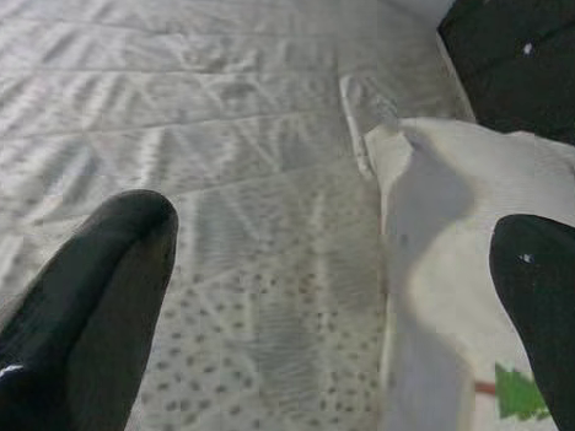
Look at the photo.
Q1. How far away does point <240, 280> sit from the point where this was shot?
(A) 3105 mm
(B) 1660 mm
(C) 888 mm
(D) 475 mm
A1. (D) 475 mm

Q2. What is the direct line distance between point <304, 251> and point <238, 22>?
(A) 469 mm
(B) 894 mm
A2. (A) 469 mm

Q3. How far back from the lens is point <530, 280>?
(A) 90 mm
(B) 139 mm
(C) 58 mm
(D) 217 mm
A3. (A) 90 mm

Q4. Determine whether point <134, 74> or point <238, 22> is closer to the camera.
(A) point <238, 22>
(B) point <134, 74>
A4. (B) point <134, 74>

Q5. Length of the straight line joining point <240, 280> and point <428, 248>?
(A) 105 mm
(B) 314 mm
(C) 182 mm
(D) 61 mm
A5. (C) 182 mm

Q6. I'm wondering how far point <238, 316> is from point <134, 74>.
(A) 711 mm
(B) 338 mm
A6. (B) 338 mm

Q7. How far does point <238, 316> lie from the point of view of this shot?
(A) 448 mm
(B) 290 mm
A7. (A) 448 mm

